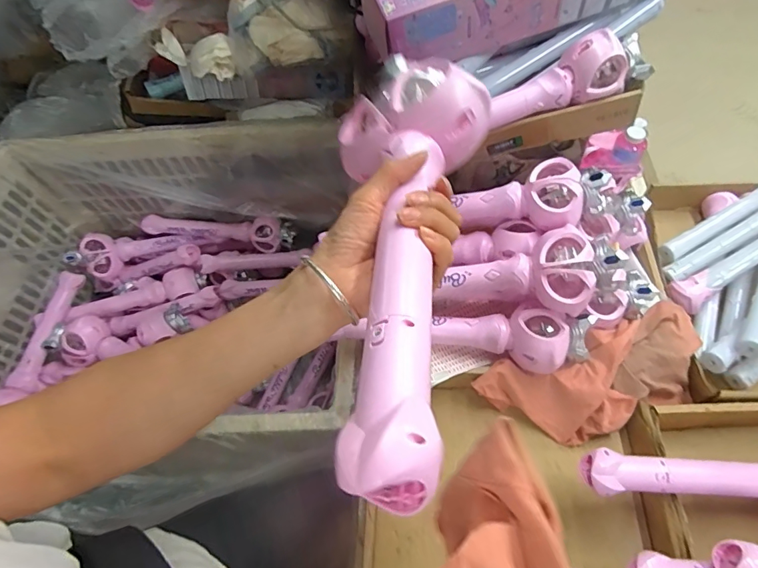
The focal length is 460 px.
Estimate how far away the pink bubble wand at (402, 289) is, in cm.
29.9
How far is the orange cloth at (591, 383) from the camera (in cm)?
60.2
